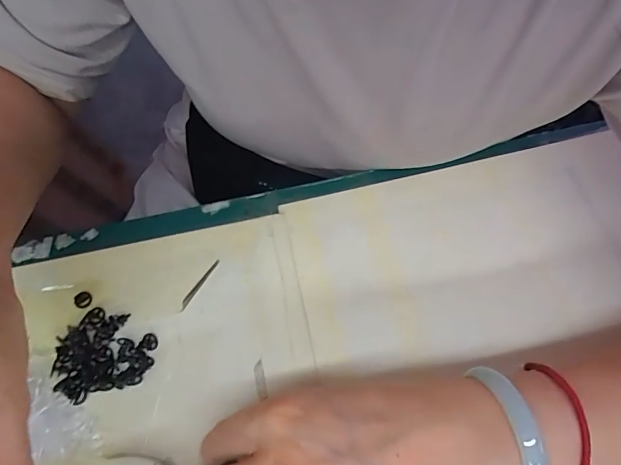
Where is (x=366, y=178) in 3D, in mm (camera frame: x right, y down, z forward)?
(41, -40, 319)

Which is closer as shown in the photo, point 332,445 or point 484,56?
point 332,445

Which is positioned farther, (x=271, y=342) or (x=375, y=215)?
(x=375, y=215)

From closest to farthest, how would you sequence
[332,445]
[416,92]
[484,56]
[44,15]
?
[332,445]
[484,56]
[416,92]
[44,15]

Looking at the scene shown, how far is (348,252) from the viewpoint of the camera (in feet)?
0.974

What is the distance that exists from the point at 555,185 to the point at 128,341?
12.34 inches

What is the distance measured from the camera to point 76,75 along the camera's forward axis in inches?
12.18

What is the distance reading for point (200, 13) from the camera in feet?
0.836

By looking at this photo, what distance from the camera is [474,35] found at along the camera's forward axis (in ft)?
0.669

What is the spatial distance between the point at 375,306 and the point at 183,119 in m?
0.359

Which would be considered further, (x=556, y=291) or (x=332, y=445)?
(x=556, y=291)

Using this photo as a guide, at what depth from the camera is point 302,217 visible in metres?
0.308

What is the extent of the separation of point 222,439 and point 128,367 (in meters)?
0.097

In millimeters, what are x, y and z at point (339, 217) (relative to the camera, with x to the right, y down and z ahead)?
(20, -10, 308)

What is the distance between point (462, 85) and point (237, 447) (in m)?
0.211

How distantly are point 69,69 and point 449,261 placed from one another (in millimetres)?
293

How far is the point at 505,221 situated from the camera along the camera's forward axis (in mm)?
305

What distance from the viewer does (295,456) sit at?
17.4cm

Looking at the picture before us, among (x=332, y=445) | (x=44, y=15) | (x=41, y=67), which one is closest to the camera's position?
(x=332, y=445)

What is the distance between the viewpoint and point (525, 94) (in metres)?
0.233

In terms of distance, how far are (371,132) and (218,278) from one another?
0.137 metres

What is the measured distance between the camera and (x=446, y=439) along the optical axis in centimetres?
18.2

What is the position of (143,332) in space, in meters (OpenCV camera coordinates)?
(-0.107, 0.064, 0.279)
